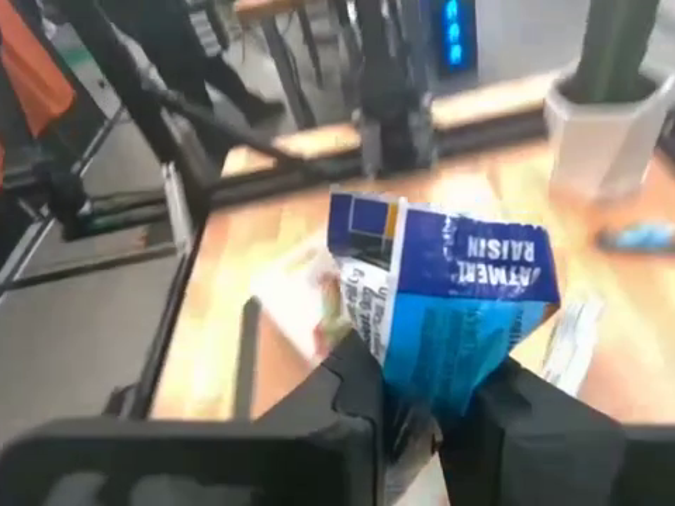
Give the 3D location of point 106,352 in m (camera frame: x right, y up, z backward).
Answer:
(-0.936, -0.403, -1.895)

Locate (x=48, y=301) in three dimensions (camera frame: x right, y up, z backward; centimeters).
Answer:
(-137.7, -23.2, -223.9)

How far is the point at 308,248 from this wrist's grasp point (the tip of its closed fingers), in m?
0.47

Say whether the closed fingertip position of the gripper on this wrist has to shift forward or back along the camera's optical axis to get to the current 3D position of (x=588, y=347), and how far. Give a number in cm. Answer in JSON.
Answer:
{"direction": "forward", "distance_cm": 29.3}

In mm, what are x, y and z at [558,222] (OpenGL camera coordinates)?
(294, 40, -586)

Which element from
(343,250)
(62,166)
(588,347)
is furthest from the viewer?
(62,166)

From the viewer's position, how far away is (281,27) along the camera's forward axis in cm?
187.7

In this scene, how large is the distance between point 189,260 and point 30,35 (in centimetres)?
302.8

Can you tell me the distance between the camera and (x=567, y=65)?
2409mm

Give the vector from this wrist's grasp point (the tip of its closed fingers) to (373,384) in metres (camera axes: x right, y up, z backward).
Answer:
(-0.011, -0.001, 0.042)

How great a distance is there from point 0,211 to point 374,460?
119.54 inches

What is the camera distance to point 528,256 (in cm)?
6.9

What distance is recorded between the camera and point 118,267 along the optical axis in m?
2.26

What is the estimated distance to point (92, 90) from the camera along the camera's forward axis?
350.5cm

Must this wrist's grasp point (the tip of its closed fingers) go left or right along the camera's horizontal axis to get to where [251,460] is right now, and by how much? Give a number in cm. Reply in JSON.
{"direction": "left", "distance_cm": 2.3}

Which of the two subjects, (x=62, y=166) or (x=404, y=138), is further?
(x=62, y=166)

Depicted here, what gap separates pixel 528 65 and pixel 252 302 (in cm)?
251.9

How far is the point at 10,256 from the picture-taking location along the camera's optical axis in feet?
8.30

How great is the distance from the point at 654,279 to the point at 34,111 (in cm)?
328.4

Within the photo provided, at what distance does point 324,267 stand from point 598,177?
37.0 centimetres

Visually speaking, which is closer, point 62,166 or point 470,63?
point 62,166

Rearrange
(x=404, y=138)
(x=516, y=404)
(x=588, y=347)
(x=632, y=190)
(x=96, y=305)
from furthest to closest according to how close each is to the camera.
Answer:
(x=96, y=305)
(x=404, y=138)
(x=632, y=190)
(x=588, y=347)
(x=516, y=404)

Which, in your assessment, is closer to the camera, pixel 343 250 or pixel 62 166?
pixel 343 250

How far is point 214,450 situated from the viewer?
3.4 centimetres

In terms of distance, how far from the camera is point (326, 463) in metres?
0.03

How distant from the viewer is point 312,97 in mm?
2346

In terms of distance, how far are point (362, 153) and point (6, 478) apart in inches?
30.28
